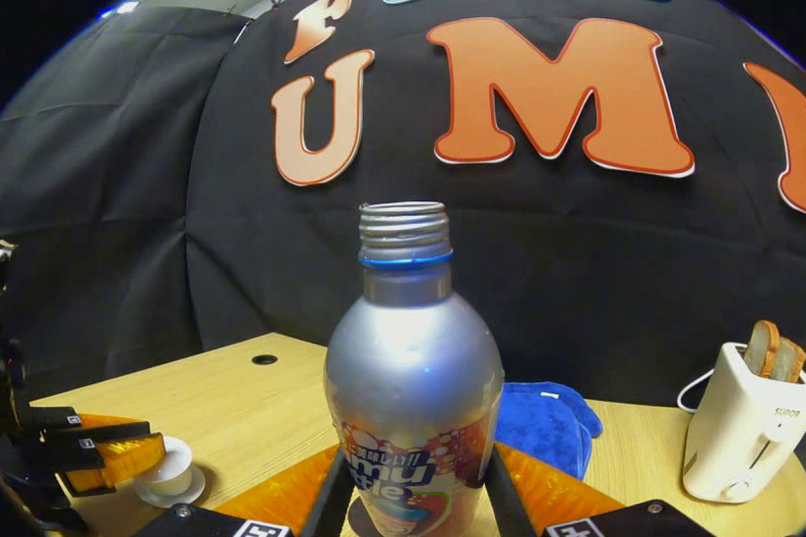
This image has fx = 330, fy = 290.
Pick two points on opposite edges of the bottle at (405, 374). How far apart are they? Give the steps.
Actual size ≈ 5.3 cm
Opposite edges: (324, 374), (502, 374)
Size in the image = 502 - 324 = 178 px
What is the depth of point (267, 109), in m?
0.517
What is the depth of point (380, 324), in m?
0.085
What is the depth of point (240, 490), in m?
0.224
